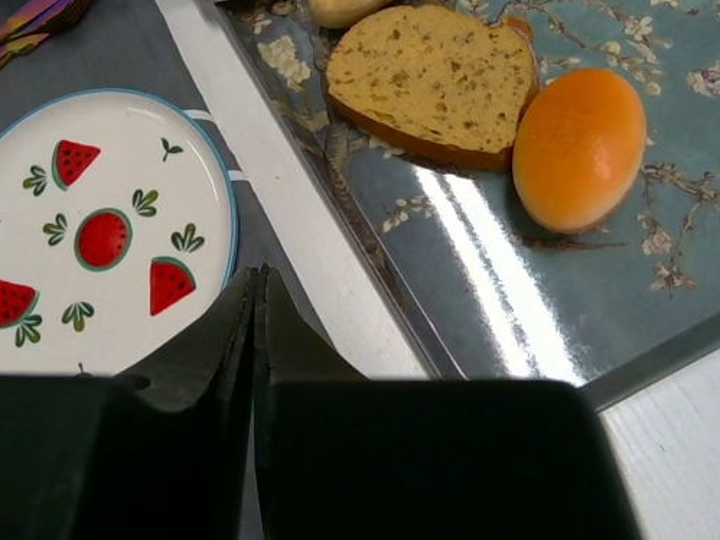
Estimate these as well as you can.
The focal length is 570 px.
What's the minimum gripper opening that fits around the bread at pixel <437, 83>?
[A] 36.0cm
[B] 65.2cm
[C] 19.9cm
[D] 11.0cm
D

